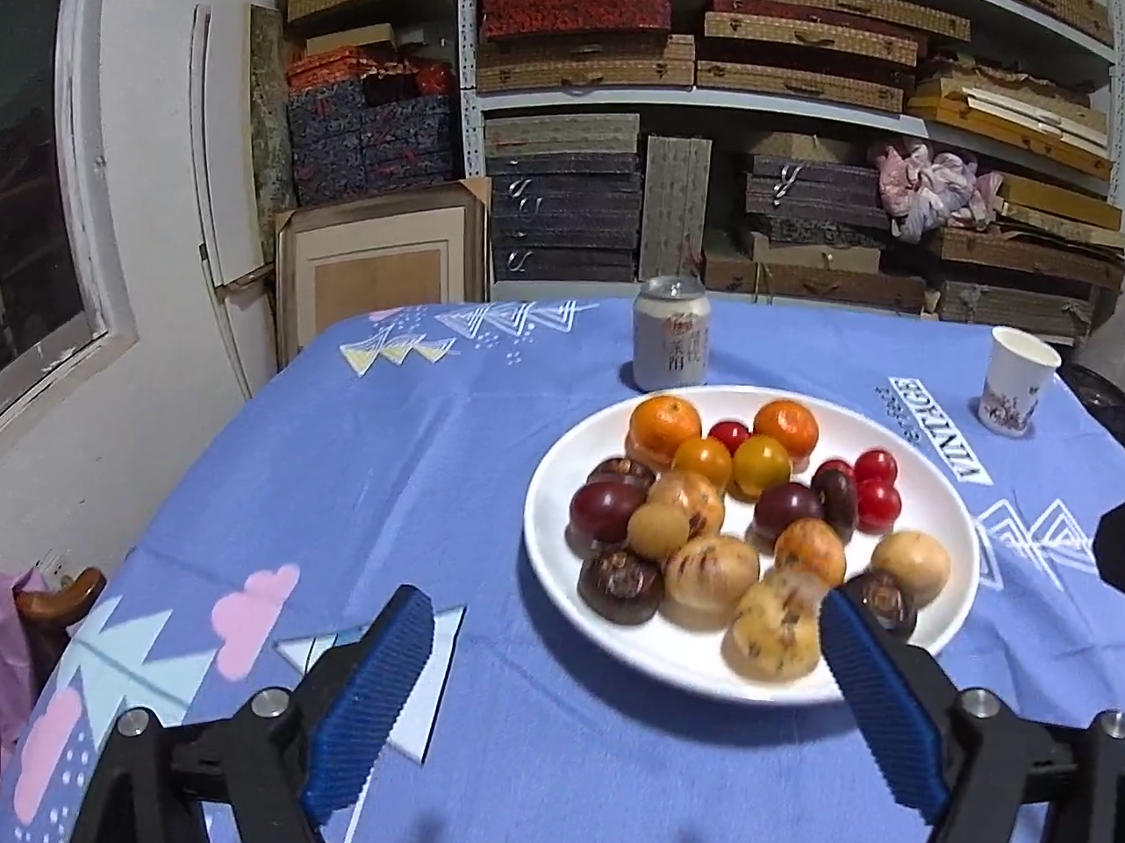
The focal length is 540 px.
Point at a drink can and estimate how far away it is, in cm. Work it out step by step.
Position in the image: (669, 309)
Opposite edges: (633, 332), (708, 334)
Apparent size = sqrt((708 - 633)**2 + (334 - 332)**2) = 75 px
Real size ~ 6.1 cm
Distance = focal length * real size / apparent size = 540 * 6.1 / 75 = 43.9 cm
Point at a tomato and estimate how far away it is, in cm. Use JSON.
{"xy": [878, 503], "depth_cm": 29.8}
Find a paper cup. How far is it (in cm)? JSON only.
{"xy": [1025, 364], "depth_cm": 36.8}
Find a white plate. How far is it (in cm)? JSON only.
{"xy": [581, 452], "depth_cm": 34.7}
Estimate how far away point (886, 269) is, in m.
1.312
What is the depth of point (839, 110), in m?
1.078
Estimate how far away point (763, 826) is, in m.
0.174
